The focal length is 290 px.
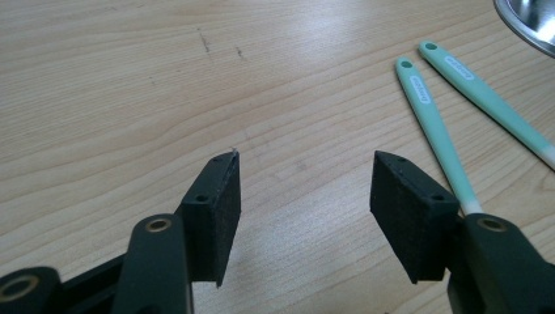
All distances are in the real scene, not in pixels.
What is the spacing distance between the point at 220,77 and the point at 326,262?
13.5 centimetres

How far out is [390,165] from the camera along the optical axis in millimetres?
90

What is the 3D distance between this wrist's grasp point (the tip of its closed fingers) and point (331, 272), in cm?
5.3

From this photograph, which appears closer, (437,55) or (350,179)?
(350,179)

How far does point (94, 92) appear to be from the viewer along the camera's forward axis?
18.5 cm

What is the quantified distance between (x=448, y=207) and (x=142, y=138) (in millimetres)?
159

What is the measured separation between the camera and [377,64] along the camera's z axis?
8.03 inches

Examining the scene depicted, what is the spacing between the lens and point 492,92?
18.3 centimetres

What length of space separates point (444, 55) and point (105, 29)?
0.252 metres

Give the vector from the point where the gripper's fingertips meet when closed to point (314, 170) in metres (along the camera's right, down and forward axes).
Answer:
(0.011, 0.000, 0.046)

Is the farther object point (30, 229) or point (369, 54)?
point (369, 54)

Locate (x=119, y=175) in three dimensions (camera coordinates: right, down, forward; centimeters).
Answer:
(-8.7, 1.0, 15.5)

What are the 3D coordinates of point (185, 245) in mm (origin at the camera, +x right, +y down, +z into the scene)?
(-20, 19, 61)

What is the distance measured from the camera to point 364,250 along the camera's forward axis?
0.138m

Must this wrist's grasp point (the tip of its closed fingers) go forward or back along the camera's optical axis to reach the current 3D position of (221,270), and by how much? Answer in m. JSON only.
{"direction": "back", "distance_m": 0.037}

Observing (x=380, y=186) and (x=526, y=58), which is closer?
(x=380, y=186)

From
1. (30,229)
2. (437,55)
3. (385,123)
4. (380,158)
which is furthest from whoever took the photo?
(437,55)

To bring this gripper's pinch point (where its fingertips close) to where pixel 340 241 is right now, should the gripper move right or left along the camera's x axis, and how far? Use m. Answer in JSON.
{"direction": "right", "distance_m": 0.022}

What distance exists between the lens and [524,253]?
57 millimetres

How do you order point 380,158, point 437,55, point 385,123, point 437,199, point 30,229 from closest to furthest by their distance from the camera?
point 437,199 < point 380,158 < point 30,229 < point 385,123 < point 437,55

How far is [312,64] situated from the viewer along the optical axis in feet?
0.662

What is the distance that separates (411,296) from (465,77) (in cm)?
14.6

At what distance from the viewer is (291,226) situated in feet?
0.469

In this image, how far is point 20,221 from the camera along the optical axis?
0.464 ft

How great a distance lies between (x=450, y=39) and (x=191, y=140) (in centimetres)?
21.0

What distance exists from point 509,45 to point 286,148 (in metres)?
0.201

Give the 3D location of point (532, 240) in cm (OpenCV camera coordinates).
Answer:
(12.8, 4.2, 14.3)
